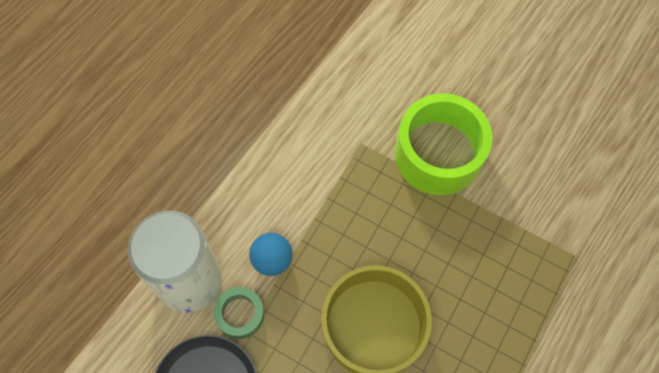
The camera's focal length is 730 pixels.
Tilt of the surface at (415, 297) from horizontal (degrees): 86 degrees
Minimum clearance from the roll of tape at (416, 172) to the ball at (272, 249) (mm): 143 millimetres
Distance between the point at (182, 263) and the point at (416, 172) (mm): 258 millimetres
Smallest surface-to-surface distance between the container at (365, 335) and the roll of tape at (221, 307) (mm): 58 millimetres
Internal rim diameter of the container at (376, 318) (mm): 93 millimetres
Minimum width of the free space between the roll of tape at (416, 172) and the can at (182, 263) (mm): 213 millimetres
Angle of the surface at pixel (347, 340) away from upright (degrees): 90 degrees
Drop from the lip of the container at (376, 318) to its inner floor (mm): 36 millimetres
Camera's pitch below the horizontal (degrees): 68 degrees
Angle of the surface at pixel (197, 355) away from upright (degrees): 90 degrees
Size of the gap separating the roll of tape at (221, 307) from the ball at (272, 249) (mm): 18 millimetres
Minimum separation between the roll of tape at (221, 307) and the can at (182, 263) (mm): 7 millimetres
